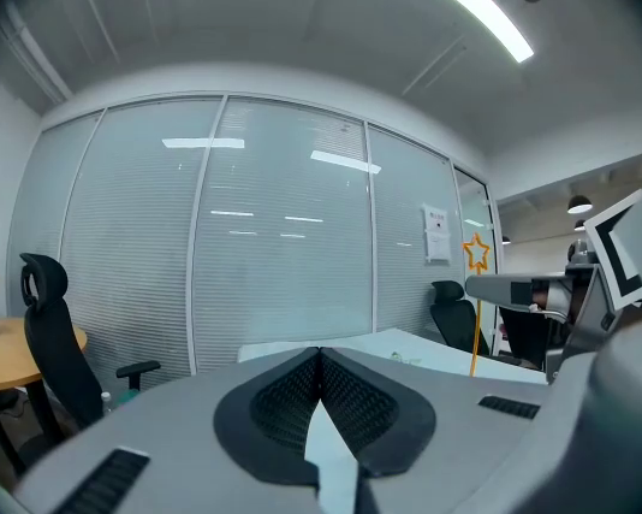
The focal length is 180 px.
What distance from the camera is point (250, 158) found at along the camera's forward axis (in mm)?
1021

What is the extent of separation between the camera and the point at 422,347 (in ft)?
2.747

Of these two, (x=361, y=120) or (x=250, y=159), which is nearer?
(x=250, y=159)

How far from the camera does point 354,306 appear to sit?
1.121 m

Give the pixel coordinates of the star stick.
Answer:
[474,254]

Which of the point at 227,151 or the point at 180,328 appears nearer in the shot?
the point at 180,328

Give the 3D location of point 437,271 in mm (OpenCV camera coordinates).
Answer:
(998, 124, 1402)

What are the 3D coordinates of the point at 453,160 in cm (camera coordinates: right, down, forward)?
(153.6, -112.4, 168.1)

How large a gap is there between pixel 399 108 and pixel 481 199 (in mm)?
1637

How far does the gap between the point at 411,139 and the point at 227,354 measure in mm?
2251

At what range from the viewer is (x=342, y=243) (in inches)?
44.81

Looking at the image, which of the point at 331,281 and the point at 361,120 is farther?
the point at 361,120

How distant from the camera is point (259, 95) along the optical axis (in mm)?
1059

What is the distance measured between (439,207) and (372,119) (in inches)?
39.58

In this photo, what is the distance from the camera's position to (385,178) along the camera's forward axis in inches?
51.70

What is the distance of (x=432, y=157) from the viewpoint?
1565mm

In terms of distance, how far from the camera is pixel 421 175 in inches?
57.71

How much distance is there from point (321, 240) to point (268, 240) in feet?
1.032
